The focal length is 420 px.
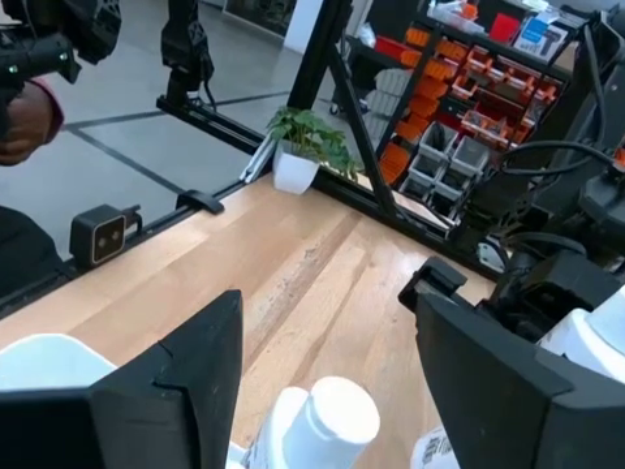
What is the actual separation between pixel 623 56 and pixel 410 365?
37.2cm

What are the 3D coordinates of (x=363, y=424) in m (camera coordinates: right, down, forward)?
(0.017, 0.065, 0.144)

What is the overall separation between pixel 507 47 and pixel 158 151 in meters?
2.026

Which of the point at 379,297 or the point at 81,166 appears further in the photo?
the point at 81,166

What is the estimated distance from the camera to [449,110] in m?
2.592

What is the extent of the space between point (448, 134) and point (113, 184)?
1.909 metres

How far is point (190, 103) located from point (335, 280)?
510 millimetres

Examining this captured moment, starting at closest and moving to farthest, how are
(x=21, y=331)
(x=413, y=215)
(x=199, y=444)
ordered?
(x=199, y=444)
(x=21, y=331)
(x=413, y=215)

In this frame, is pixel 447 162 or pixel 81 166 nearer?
pixel 81 166

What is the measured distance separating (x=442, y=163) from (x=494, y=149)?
286mm

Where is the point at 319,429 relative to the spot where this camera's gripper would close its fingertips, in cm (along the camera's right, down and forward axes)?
(-0.3, 4.6, 3.1)

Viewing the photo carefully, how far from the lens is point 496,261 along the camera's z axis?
0.747m

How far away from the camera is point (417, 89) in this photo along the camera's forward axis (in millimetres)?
2731

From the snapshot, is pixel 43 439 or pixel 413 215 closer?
pixel 43 439

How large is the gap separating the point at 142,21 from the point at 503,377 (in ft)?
17.369

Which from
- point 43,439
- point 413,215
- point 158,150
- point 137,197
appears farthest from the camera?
point 158,150

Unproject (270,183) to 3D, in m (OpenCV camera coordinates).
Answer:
(-0.074, -0.089, 0.729)

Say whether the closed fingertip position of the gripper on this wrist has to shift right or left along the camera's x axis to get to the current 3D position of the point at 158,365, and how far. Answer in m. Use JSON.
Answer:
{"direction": "left", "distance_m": 0.030}

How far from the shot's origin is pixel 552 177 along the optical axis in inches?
17.12

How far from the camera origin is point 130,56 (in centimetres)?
387.1

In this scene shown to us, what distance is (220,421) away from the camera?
0.080m

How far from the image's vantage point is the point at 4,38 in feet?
1.272

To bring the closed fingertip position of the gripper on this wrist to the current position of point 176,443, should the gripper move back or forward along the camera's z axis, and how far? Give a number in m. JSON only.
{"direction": "back", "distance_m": 0.052}

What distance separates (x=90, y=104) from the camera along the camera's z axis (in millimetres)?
2760

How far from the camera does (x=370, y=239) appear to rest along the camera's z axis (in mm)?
693

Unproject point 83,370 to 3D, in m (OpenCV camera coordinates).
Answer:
(-0.141, 0.084, 0.251)

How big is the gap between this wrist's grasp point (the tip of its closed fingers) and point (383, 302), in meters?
0.459
